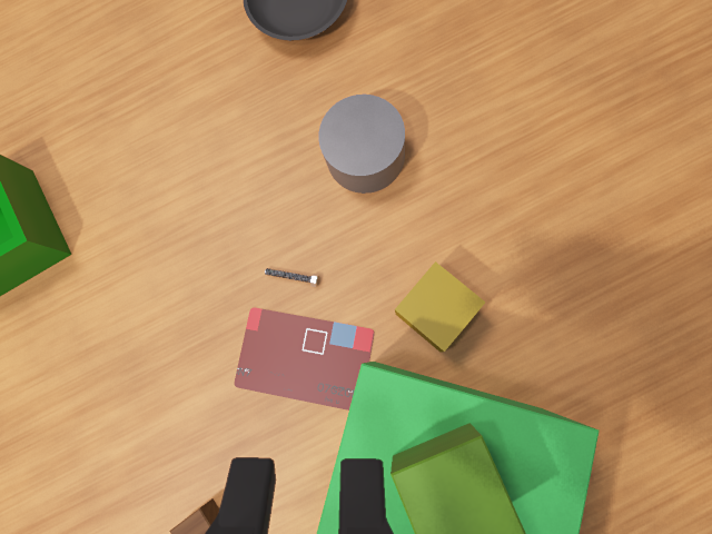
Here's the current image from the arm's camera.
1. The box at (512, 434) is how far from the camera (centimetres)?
22.5 centimetres
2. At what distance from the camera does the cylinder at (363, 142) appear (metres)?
0.321 metres
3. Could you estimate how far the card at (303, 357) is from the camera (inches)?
13.2 inches
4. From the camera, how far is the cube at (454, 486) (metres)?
0.188 metres
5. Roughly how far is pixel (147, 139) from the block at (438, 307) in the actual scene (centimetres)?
24.7 centimetres
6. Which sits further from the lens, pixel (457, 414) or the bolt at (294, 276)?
the bolt at (294, 276)
